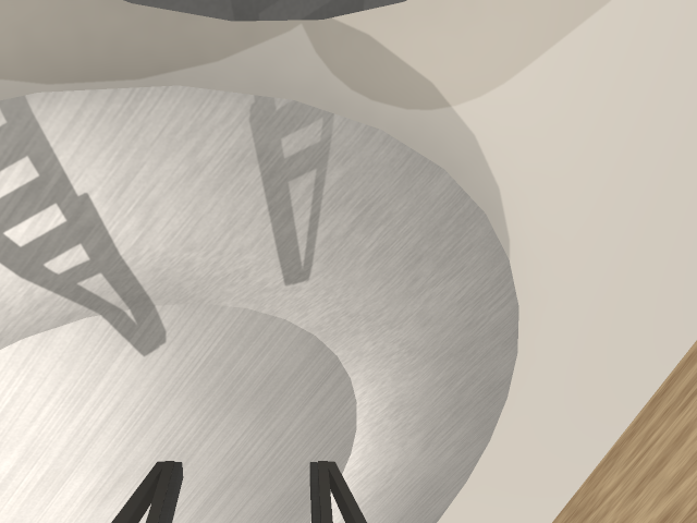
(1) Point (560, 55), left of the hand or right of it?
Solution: Right
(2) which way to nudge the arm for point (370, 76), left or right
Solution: Right
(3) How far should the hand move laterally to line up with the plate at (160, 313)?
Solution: Left: 19mm
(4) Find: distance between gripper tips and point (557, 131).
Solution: About 122mm
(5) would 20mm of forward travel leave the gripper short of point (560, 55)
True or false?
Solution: True
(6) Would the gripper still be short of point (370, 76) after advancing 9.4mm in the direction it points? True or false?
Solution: True
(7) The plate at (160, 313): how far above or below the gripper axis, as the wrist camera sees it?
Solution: Up: 34mm
